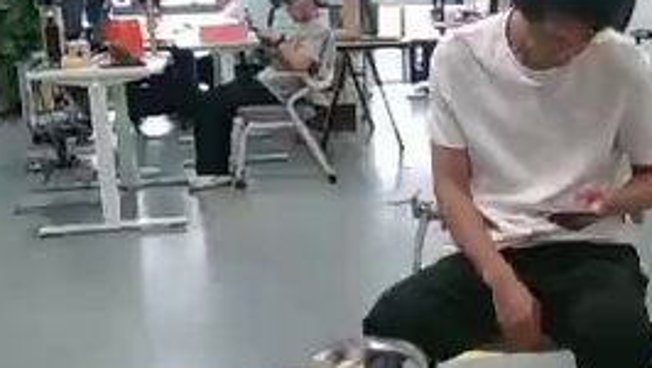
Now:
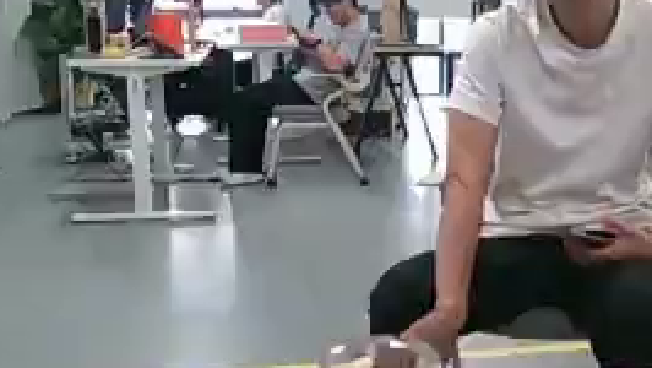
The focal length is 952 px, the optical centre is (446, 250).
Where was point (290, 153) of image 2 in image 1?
[256, 151]
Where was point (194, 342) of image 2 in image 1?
[174, 356]
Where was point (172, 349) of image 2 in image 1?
[152, 365]
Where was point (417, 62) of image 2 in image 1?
[380, 54]
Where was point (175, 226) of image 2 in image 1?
[145, 235]
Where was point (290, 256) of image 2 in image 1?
[262, 260]
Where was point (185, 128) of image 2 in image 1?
[148, 129]
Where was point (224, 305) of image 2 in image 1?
[201, 315]
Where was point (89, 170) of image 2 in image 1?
[53, 178]
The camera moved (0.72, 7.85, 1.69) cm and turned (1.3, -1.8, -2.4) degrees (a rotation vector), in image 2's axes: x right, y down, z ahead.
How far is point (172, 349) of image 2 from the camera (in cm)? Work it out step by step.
Match in image 1: (152, 365)
Lens distortion: small
Without the rotation = (152, 365) rotated by (-1.3, 1.8, 2.4) degrees = (179, 374)
Shift in y = 374 - 349 = 25 px
Pixels from centre = 374 - 250 = 124 px
Depth = (focal length · move down - pixels from centre · move ahead) / shift = (952 · 7.85 - 124 · 1.69) / 25 = (7473.2 - 209.56) / 25 = 7263.64 / 25 = 290.5 cm
